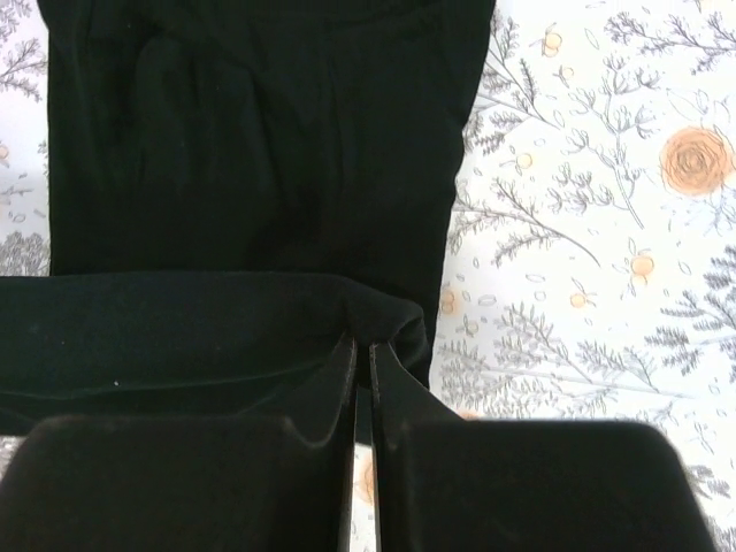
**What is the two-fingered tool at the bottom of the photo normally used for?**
Grasping and holding things

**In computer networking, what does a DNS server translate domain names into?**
IP addresses

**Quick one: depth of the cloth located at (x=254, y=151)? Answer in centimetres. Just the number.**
26.7

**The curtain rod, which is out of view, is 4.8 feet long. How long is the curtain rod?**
The curtain rod is 4.8 feet long.

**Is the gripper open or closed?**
Closed, or nearly closed

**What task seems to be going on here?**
The gripper seems to be folding or arranging a dark piece of clothing on a floral surface.

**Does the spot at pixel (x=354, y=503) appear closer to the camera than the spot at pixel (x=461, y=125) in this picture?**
Yes.

